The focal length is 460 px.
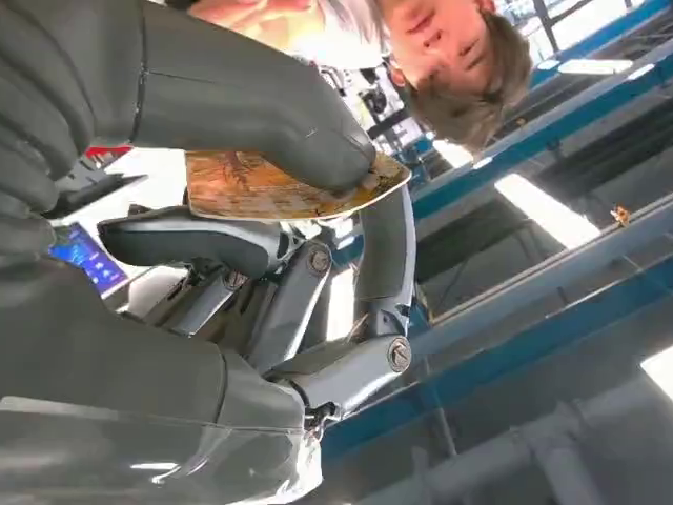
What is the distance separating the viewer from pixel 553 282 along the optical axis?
7.655 ft

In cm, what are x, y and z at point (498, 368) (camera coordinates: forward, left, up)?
(218.4, -80.2, -57.3)

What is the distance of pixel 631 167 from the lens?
3.053 m

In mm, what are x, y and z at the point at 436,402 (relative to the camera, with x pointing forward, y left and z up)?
(2258, -509, -756)

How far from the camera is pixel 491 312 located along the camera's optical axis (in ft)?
7.813

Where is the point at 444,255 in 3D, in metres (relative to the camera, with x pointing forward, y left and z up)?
(3.521, -0.849, -0.021)

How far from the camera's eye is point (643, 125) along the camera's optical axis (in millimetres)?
3163

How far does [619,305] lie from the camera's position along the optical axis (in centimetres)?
204.4

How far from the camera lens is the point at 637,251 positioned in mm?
2260

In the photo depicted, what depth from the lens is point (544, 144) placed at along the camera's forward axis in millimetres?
3589

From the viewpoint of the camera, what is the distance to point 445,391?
223.8 centimetres

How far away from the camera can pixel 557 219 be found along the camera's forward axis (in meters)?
2.624
